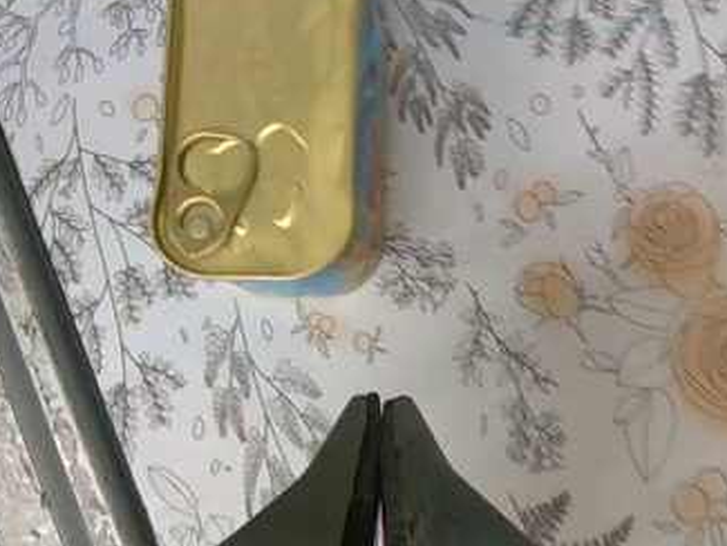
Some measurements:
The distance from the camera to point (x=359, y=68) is 23.1 centimetres.
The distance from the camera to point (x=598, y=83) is 26.6 centimetres.
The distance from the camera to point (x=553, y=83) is 26.9 centimetres.
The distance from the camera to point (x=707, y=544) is 23.7 centimetres.
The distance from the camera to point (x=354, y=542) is 8.7 centimetres.
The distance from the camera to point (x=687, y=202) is 25.5 centimetres.
